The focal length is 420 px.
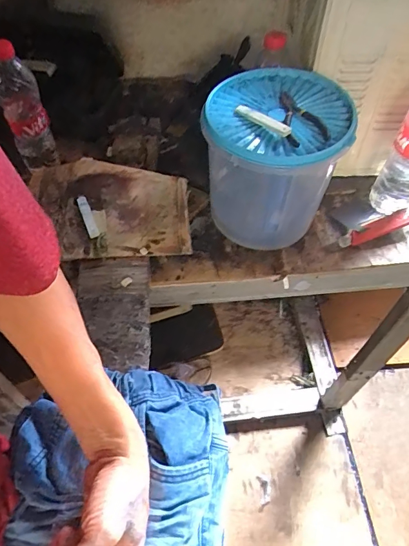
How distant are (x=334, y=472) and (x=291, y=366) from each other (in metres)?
0.337

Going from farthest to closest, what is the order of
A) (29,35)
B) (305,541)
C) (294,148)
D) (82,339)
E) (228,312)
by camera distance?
(228,312), (305,541), (29,35), (294,148), (82,339)

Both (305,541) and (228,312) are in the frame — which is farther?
(228,312)

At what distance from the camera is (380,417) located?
134.8cm

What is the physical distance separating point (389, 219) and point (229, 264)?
0.892 feet

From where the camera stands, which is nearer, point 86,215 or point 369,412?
point 86,215

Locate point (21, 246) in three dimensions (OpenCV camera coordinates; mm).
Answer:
(-138, -20, 316)

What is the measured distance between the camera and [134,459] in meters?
0.369

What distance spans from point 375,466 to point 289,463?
0.260m

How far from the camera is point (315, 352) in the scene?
1410 mm

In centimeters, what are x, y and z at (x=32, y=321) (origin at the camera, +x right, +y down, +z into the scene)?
(-15.1, 4.2, 36.8)

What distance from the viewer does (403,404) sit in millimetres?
1380

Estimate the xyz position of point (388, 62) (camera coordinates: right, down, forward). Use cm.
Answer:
(25.8, -29.6, 59.1)

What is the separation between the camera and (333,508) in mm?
1200

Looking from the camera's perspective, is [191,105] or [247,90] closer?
[247,90]

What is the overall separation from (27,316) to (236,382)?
1.092 metres

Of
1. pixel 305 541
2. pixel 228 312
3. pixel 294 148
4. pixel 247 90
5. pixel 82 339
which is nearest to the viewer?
pixel 82 339

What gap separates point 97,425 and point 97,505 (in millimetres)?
64

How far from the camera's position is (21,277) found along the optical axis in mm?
336

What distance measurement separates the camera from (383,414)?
1354 mm

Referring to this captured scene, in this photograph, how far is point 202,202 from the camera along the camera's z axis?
29.18 inches

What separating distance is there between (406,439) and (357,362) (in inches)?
19.52

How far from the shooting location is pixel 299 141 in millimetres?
532
